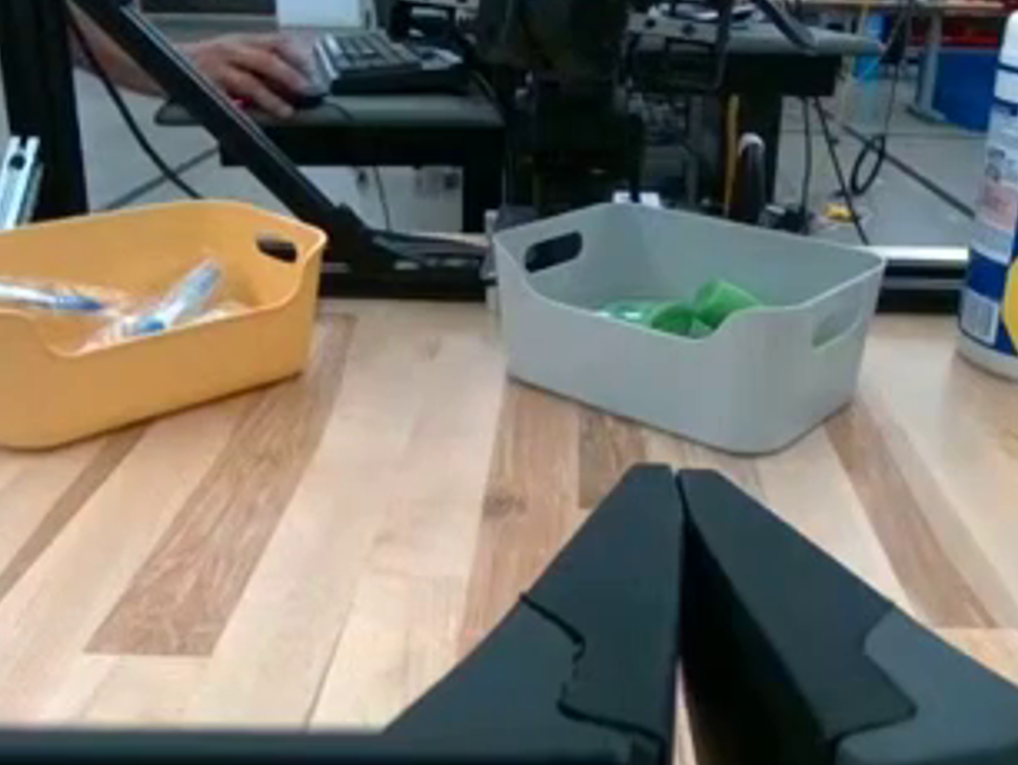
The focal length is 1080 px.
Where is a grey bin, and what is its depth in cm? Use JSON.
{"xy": [740, 387], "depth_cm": 53.3}
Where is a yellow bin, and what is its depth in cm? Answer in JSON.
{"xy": [34, 390], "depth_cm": 50.8}
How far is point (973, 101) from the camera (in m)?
5.245
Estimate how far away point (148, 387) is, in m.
0.549
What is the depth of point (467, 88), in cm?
124.2
